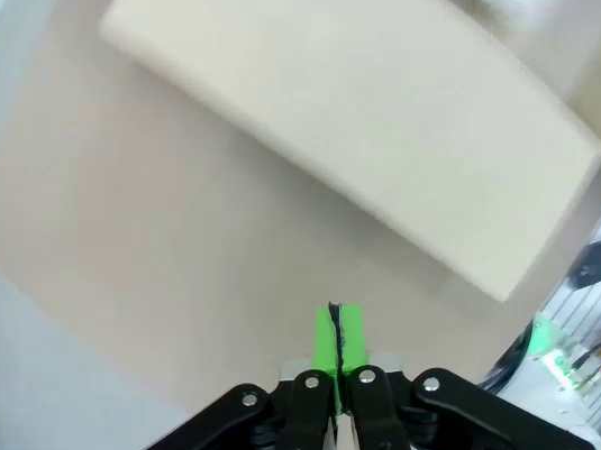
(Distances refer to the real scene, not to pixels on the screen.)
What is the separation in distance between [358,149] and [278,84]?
61mm

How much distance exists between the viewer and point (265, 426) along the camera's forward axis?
0.324 feet

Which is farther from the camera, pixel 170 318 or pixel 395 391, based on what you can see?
pixel 170 318

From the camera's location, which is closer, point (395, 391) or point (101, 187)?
point (395, 391)

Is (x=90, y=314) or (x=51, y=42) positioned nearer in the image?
(x=51, y=42)

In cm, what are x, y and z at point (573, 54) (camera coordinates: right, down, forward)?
(26.3, -16.4, 30.4)

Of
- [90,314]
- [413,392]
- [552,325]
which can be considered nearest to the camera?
[413,392]

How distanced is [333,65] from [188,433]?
0.20m

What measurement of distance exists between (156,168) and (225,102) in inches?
6.24

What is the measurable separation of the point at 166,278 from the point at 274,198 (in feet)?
0.45

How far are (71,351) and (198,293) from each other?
197mm

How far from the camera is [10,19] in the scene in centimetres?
33.1

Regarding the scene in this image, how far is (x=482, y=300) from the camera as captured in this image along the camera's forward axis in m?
0.37

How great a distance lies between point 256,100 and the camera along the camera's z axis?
0.23m

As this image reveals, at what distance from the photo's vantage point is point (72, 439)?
45.9 centimetres

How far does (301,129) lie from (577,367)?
1.870 ft

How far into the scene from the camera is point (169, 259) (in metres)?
0.38

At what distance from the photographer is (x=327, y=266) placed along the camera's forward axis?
373 mm

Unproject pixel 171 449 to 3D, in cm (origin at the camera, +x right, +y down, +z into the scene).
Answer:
(-3.2, 5.5, 8.5)

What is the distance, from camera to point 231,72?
0.749 ft

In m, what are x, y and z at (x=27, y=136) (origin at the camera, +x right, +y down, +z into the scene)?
(-0.294, -0.093, 0.361)

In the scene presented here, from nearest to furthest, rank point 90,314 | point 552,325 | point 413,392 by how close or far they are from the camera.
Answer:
1. point 413,392
2. point 90,314
3. point 552,325

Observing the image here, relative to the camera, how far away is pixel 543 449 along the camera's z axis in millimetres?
69
